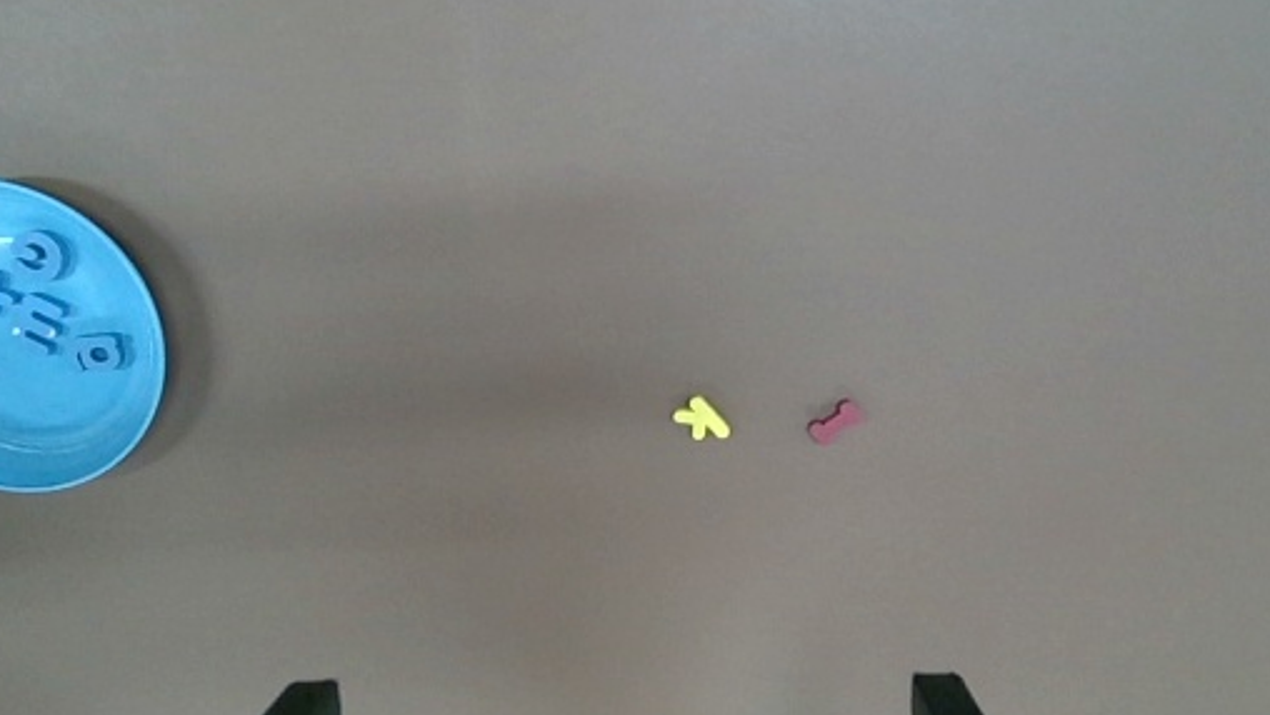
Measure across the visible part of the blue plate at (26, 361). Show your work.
True size ≈ 19.3 cm
Edge pixels: (24, 491), (25, 188)
Size in the image = sqrt((25 - 24)^2 + (491 - 188)^2) = 303 px
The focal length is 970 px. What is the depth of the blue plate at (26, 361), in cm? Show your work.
Distance from the camera = focal length * true size / size in the image = 970 * 19.3 / 303 = 61.8 cm
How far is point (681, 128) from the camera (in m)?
0.572
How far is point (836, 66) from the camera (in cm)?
56.3
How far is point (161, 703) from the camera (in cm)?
68.3
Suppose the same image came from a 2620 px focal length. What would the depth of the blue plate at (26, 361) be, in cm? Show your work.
Distance from the camera = focal length * true size / size in the image = 2620 * 19.3 / 303 = 166.9 cm
